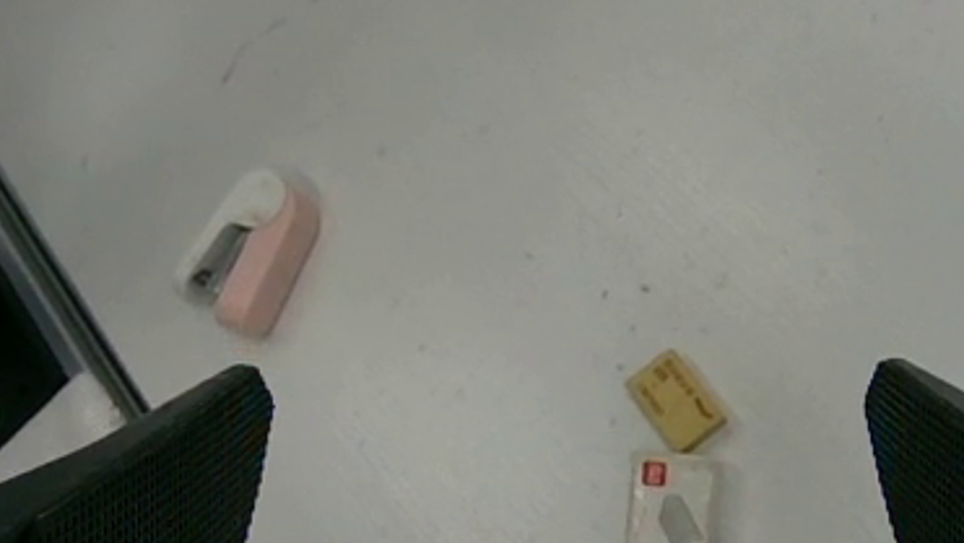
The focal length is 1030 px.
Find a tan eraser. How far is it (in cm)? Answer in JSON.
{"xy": [676, 398], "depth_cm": 36.5}
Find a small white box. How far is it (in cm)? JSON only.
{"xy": [666, 533], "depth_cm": 34.6}
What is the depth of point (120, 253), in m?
0.464
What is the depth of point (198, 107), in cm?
48.0
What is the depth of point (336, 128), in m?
0.455
